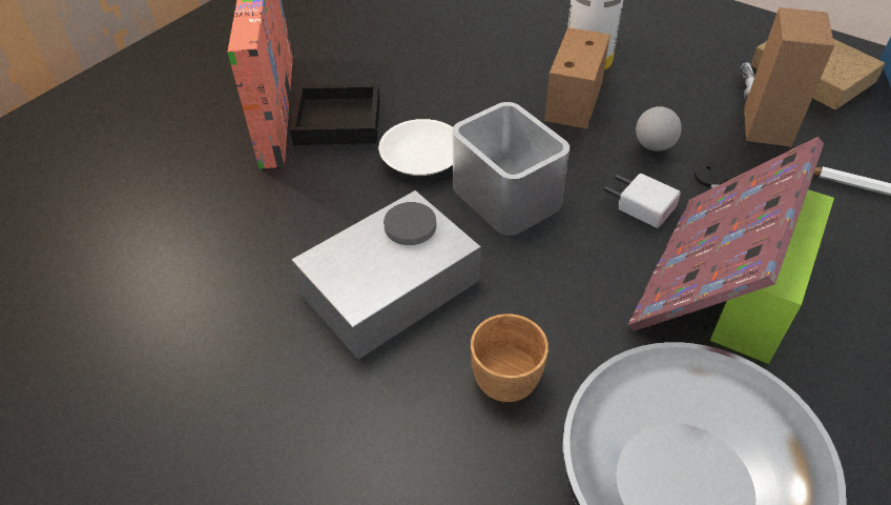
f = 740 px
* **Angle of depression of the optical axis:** 48 deg
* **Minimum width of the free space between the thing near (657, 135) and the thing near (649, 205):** 4.3 centimetres
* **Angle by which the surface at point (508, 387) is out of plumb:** 4 deg
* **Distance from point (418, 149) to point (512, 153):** 8.7 centimetres
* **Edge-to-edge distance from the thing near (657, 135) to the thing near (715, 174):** 2.9 centimetres
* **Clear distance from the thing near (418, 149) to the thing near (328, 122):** 1.0 centimetres
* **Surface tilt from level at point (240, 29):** 0 deg
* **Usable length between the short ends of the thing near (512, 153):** 7.4 centimetres
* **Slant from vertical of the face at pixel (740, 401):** 46 deg
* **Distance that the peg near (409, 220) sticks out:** 0.6 centimetres
